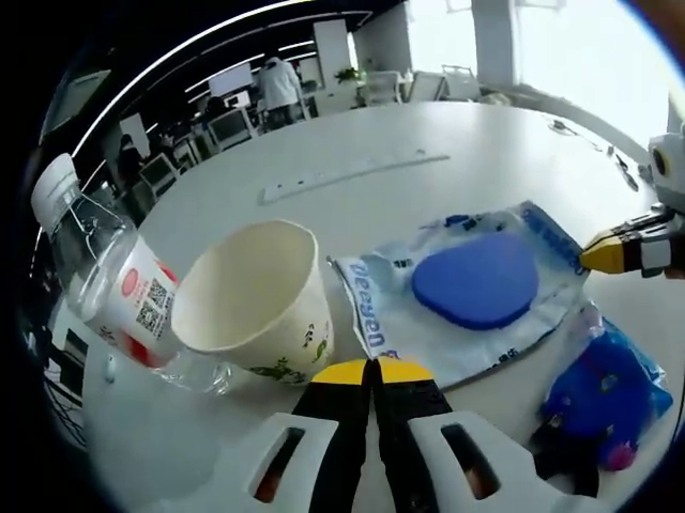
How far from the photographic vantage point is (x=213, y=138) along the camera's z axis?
1.76m

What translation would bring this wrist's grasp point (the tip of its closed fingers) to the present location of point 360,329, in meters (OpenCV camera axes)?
(0.000, -0.009, 0.014)

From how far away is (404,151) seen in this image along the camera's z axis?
345 mm

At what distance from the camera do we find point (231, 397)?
0.12m

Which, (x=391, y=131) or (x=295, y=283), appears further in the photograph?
(x=391, y=131)

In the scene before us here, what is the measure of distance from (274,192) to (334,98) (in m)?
2.83

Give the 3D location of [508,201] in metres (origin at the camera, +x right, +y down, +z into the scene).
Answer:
(0.171, -0.073, 0.223)

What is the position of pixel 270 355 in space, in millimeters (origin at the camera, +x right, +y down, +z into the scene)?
(-36, 35, 76)

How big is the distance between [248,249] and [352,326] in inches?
3.30

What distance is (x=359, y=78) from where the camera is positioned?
7.712 ft

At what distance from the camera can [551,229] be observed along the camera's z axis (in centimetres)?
15.6

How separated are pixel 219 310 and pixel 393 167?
11.35 inches

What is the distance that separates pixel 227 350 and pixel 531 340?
0.533ft

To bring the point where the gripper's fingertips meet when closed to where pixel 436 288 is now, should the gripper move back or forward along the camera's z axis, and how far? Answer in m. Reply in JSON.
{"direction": "forward", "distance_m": 0.024}

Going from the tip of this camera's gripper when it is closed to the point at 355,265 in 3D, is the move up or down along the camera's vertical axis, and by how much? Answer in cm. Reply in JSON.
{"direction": "up", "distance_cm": 4.9}

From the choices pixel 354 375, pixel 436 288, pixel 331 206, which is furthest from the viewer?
pixel 331 206

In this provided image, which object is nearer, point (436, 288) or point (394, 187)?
point (436, 288)

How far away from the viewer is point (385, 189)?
263 mm

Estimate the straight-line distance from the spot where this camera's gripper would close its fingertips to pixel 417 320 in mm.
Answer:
42

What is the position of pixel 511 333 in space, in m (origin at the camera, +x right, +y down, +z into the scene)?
(0.096, 0.046, 0.121)

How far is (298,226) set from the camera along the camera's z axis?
9.7 cm

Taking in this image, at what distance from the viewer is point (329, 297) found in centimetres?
16.8

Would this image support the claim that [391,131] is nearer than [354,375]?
No

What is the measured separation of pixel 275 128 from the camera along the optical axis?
2.07 meters

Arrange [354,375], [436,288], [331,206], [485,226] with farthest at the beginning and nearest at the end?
[331,206] > [485,226] > [436,288] > [354,375]

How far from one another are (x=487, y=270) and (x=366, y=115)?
645 millimetres

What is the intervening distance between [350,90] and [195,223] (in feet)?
9.76
